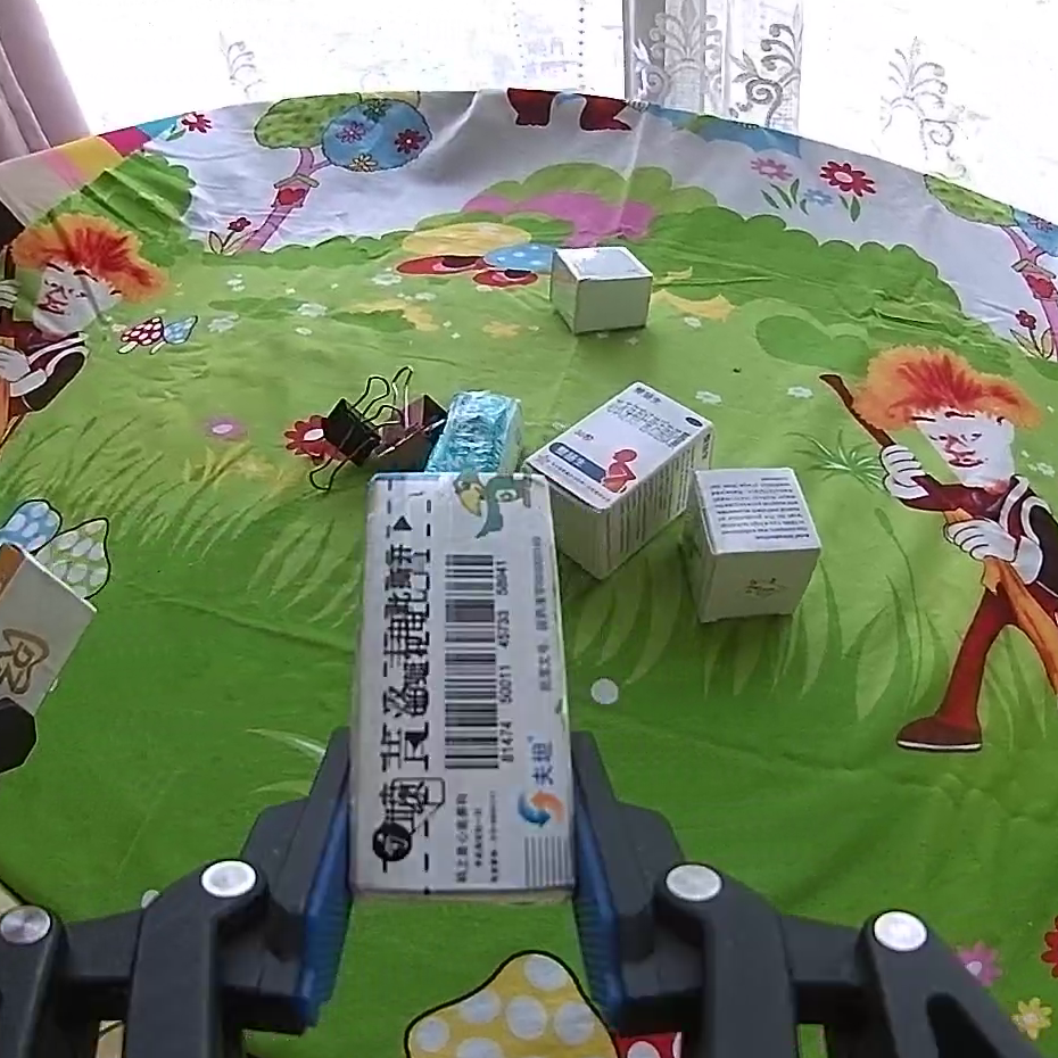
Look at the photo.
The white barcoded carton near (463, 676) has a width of 3.2 centimeters.
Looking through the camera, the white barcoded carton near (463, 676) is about 10.6 centimeters away.
